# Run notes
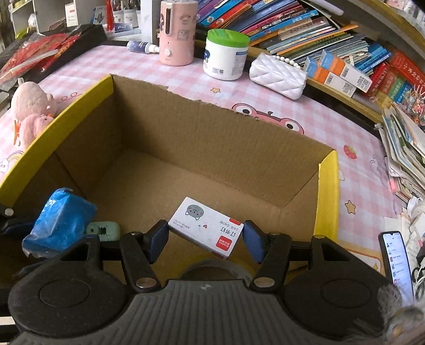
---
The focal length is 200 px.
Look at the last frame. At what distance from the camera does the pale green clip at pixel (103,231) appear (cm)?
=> ~19.1 centimeters
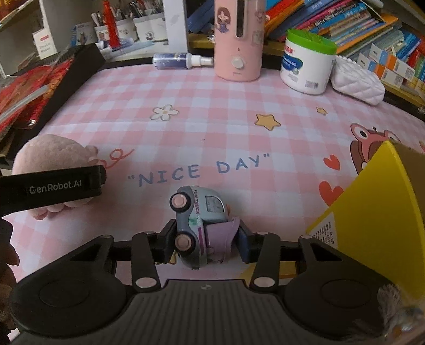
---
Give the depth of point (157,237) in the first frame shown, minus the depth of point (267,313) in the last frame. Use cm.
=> 6.3 centimeters
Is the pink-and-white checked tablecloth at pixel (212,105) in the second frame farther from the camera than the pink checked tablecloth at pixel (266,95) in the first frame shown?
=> no
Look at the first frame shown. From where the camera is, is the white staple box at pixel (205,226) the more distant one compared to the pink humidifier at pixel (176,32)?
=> no
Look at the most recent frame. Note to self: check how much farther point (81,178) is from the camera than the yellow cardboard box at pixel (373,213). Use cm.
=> ~3.9 centimeters
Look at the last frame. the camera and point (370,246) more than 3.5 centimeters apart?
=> yes
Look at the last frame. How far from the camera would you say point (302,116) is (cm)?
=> ~27.3 centimeters
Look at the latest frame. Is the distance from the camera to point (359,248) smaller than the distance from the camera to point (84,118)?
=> yes
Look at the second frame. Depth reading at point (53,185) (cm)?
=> ~10.0 centimeters
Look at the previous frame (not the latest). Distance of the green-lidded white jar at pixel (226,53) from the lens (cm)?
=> ~36.1 centimeters
